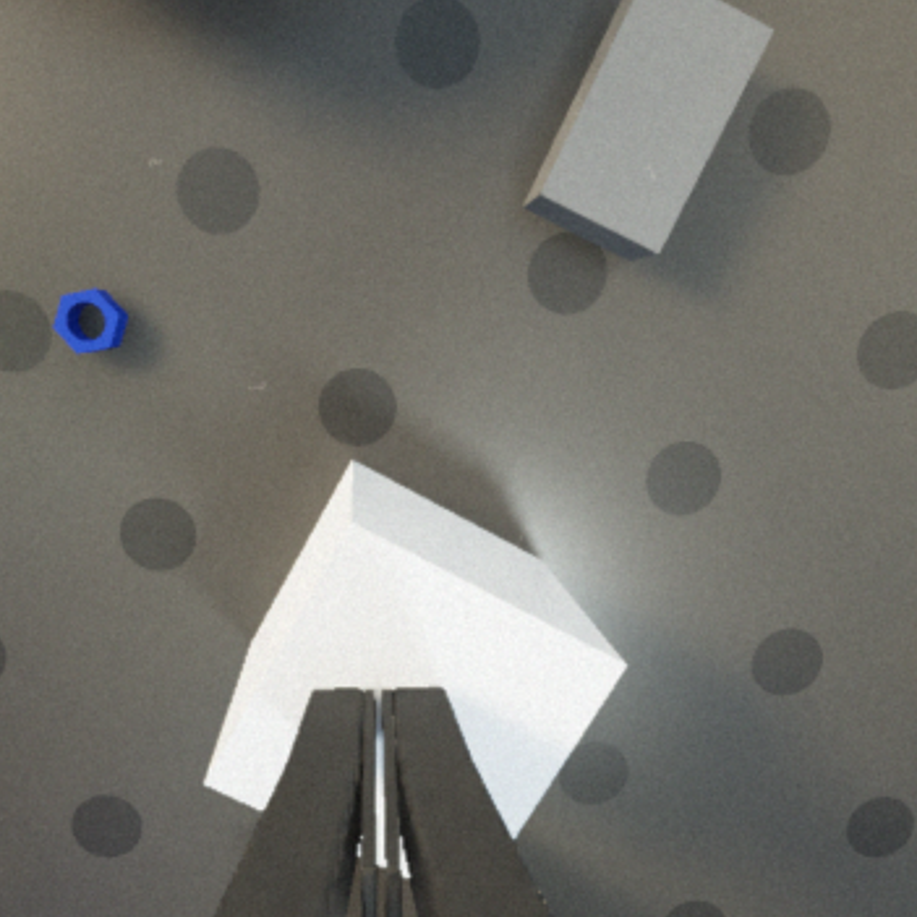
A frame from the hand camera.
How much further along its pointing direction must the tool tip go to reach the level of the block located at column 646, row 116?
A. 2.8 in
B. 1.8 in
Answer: B
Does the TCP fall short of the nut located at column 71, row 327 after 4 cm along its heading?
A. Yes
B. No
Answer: A
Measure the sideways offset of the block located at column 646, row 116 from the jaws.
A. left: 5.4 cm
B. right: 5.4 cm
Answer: B
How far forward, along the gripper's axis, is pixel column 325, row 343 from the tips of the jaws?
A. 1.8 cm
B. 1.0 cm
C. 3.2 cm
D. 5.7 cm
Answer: D
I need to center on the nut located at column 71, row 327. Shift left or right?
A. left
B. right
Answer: A
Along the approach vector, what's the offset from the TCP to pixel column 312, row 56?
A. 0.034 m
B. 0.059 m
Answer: B
